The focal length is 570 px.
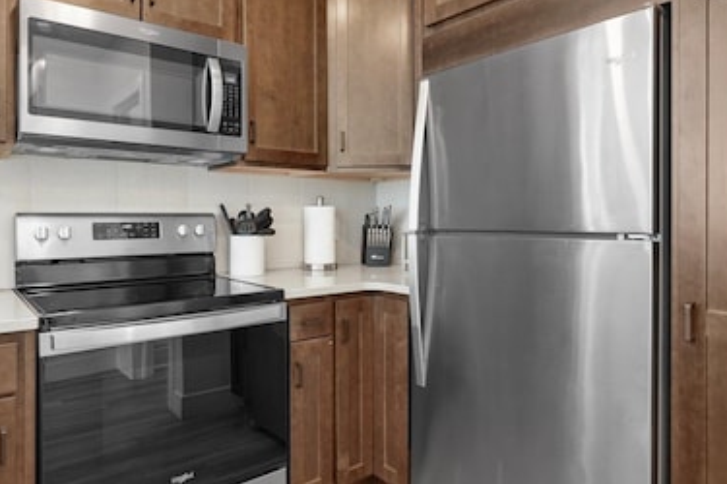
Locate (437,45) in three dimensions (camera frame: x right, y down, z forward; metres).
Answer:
(0.26, -0.71, 2.06)

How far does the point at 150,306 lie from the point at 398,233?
1.57 meters

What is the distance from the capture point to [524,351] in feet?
5.55

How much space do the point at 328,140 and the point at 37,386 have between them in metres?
1.47

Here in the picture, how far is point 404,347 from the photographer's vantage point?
222 cm

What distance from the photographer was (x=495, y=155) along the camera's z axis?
68.5 inches

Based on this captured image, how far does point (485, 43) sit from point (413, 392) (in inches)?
48.6

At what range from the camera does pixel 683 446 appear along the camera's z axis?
144cm

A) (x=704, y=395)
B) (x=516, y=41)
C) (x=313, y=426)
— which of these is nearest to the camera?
(x=704, y=395)

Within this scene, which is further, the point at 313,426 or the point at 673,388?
the point at 313,426

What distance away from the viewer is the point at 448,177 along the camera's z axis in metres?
1.89

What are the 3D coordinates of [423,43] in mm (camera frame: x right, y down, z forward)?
(217, -739, 2117)

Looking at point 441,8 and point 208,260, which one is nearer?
point 441,8

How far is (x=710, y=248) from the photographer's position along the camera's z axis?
1.37m

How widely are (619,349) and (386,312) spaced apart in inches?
37.6

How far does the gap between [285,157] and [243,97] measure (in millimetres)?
329

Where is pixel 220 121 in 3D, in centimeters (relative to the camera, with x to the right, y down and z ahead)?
(-52, -44, 203)

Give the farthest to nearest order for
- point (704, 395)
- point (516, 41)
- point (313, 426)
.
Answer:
point (313, 426)
point (516, 41)
point (704, 395)

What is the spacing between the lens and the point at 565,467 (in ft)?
5.29

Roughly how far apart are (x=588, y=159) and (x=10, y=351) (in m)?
1.58

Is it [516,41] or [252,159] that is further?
[252,159]

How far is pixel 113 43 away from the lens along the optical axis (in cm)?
179

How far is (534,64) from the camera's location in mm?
1636
